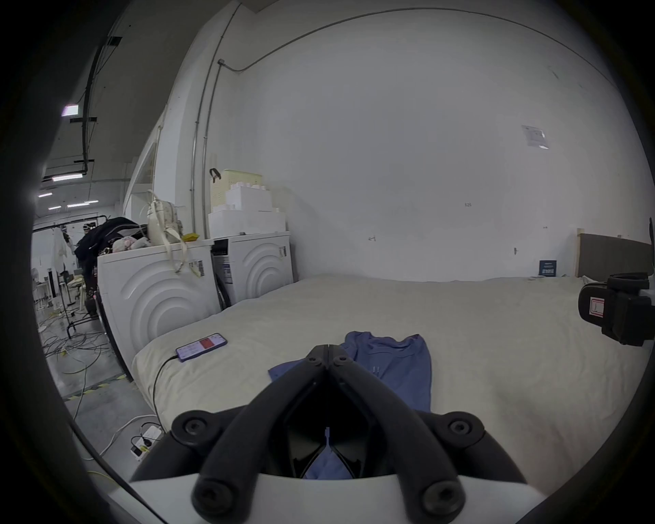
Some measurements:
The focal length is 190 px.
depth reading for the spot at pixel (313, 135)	1.32 meters
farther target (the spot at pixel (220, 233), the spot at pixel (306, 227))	the spot at pixel (306, 227)
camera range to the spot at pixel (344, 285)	1.09 meters
